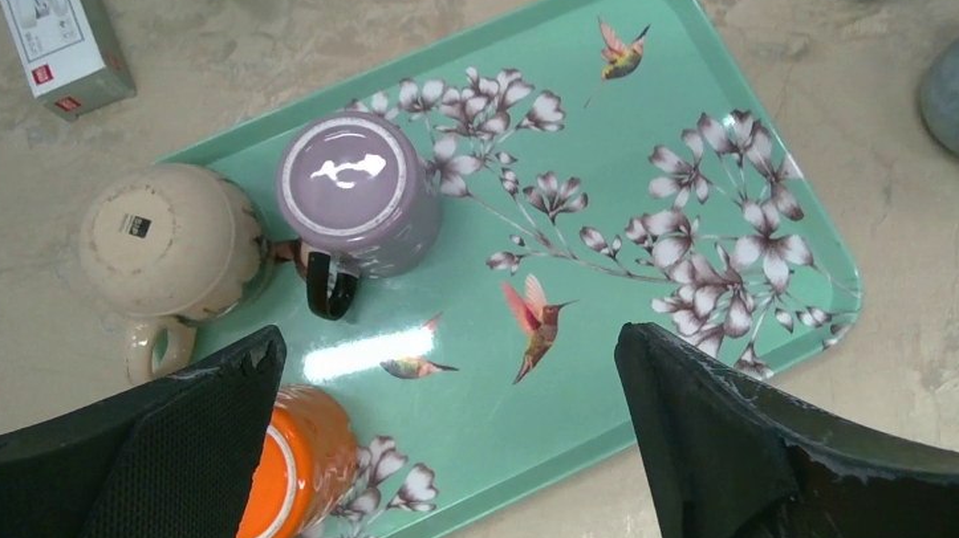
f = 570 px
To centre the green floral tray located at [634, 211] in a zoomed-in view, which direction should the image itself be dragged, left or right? left
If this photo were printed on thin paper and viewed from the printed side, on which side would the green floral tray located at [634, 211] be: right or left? right
